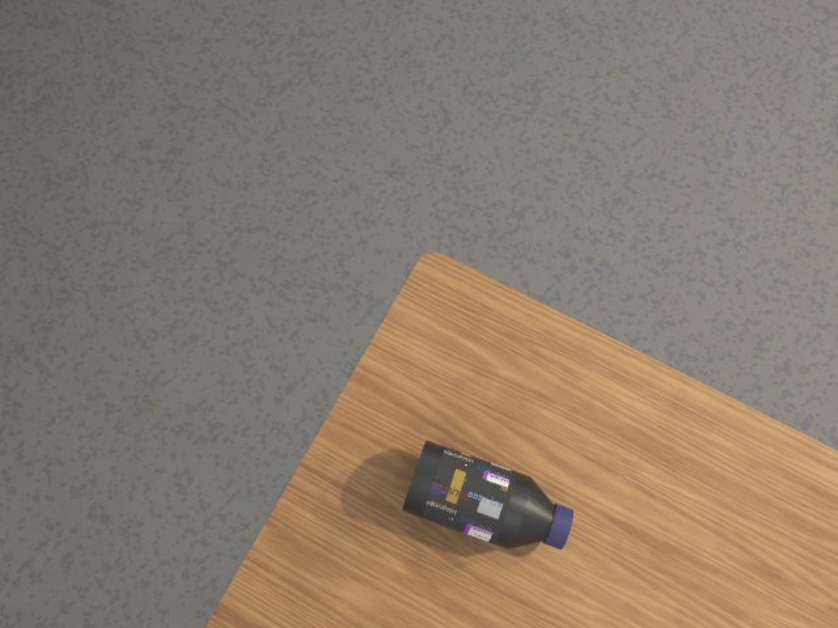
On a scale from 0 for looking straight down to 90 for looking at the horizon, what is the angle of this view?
Around 18°

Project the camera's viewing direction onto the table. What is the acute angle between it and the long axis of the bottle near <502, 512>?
Around 74°

